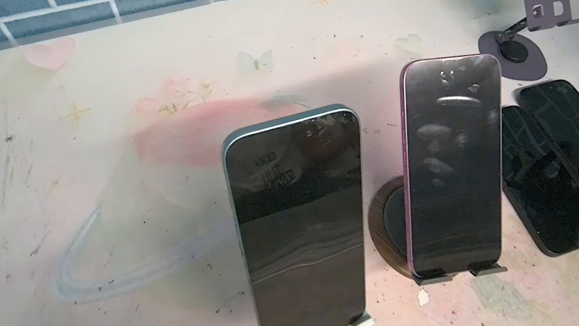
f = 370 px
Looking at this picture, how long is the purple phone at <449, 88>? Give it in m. 0.144 meters
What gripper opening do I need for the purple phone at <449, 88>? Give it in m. 0.071 meters
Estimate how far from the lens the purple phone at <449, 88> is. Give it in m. 0.252 meters
